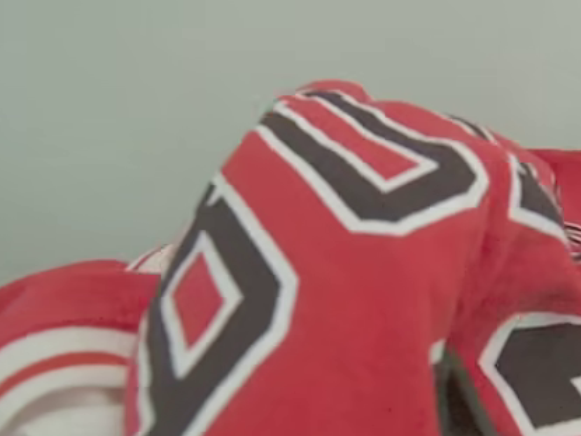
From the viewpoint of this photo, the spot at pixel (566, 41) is 60.4 centimeters away.
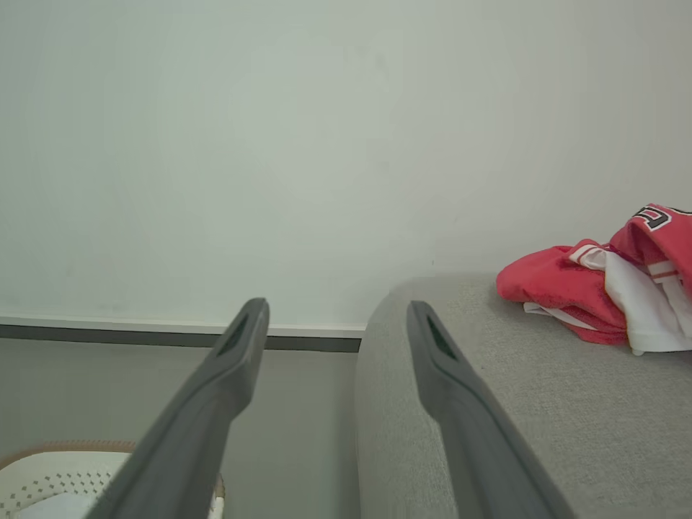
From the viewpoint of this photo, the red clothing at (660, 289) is 29.7 centimeters away.
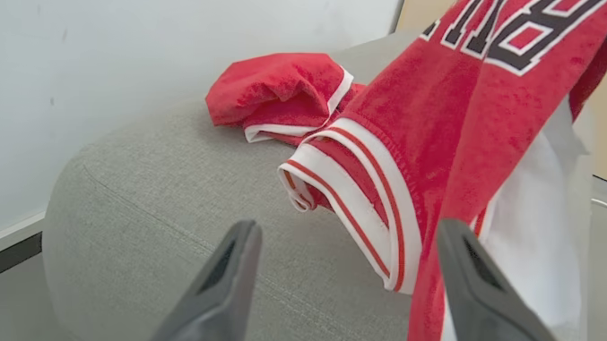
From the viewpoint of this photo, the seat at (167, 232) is 40.3 centimeters away.
